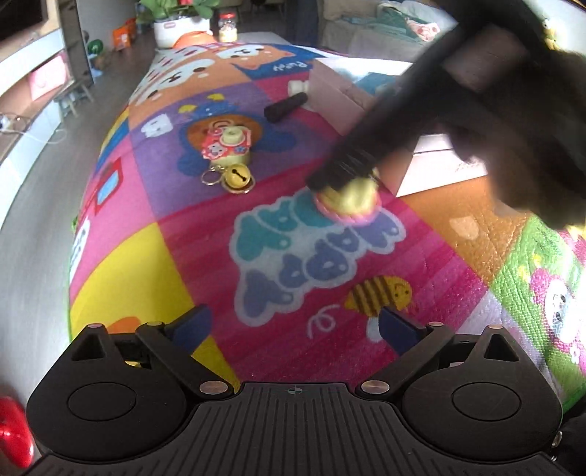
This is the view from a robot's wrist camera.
Question: Which has the larger distance to the camera, the point at <238, 168> or the point at <109, 57>?
Answer: the point at <109, 57>

Question: How much is the distance from the point at <414, 360> to the point at <355, 342>?
Answer: 9.2 cm

Question: Depth check: which is nearer the camera, the point at <379, 281> or the point at <414, 360>?
Answer: the point at <414, 360>

